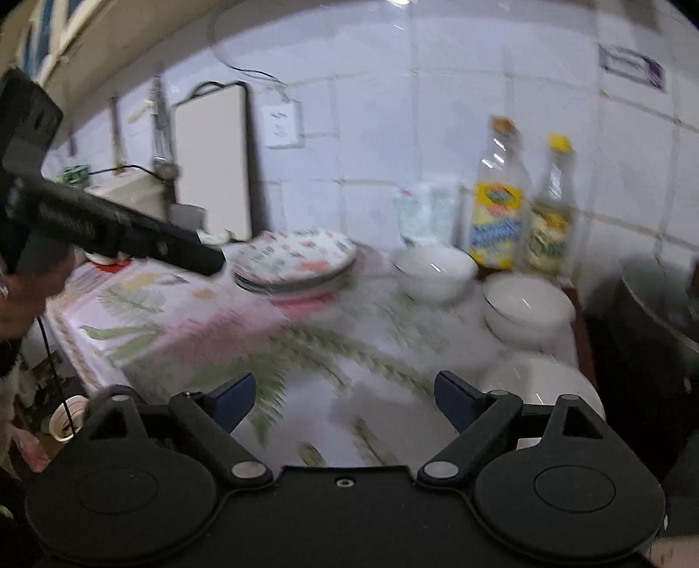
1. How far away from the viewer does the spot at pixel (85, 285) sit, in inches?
approximately 22.8 inches
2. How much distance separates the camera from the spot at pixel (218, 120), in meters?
approximately 0.595 meters
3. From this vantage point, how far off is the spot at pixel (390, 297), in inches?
approximately 18.4 inches
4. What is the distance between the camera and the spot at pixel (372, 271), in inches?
approximately 21.0 inches
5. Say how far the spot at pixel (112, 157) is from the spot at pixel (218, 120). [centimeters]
approximately 65.1 centimeters
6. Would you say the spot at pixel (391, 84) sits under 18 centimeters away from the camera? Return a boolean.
false
